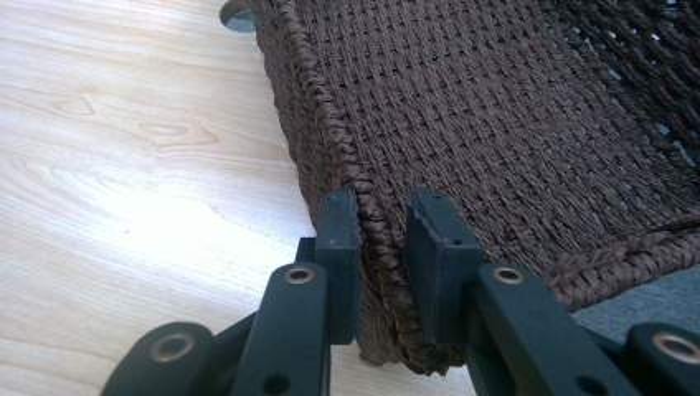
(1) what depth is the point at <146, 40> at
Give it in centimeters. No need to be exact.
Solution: 30 cm
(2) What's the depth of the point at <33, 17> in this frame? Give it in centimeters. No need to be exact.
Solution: 31 cm
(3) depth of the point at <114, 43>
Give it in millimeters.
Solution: 295 mm
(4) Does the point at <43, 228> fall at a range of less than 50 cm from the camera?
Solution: Yep
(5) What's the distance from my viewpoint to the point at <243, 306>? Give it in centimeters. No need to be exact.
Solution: 21 cm
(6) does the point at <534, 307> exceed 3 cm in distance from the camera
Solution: Yep
